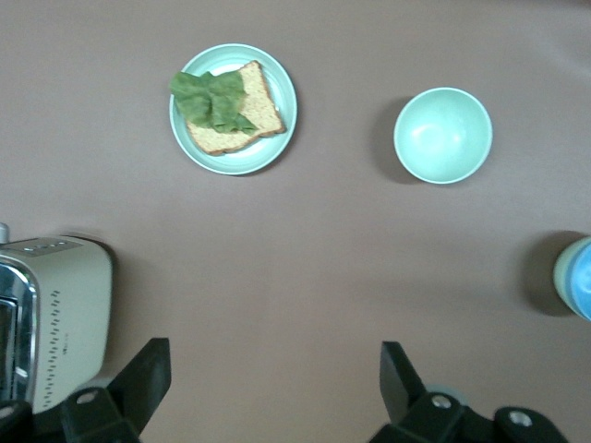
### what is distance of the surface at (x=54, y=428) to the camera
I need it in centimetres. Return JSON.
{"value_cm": 10.0}

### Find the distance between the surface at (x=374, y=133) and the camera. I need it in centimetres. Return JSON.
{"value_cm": 56.3}

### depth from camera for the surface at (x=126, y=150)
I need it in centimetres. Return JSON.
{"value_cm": 59.5}

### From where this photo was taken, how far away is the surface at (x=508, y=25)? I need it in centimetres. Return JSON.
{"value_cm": 53.3}

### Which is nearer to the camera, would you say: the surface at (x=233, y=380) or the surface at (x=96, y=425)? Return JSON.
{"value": "surface at (x=96, y=425)"}

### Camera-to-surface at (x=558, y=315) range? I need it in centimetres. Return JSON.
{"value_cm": 56.5}

